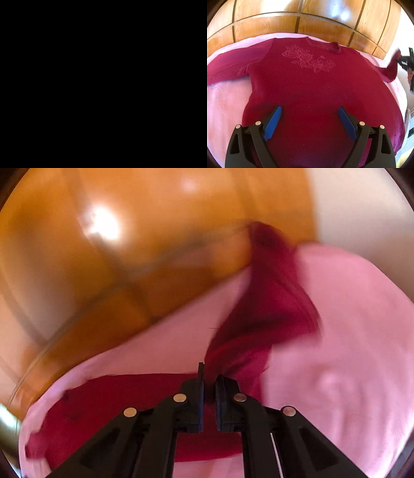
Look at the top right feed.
Input: what depth is the wooden panelled headboard at (310,23) at
Output: 34 centimetres.
Input: Depth check: which is nearer the camera, pixel (339,41) or pixel (276,74)?
Output: Pixel (276,74).
Input: Measure the straight-line distance from pixel (333,135) to the wooden panelled headboard at (310,23).
Output: 48 centimetres.
Input: Distance of pixel (322,106) from the lens?
Output: 12 centimetres.
Input: Length of the straight line joining pixel (339,41) and pixel (305,70)?
Output: 46 centimetres.
Input: closer one? pixel (313,107) / pixel (314,76)
Output: Pixel (313,107).
Input: What's the depth of pixel (333,135) in this frame?
Output: 9 centimetres.
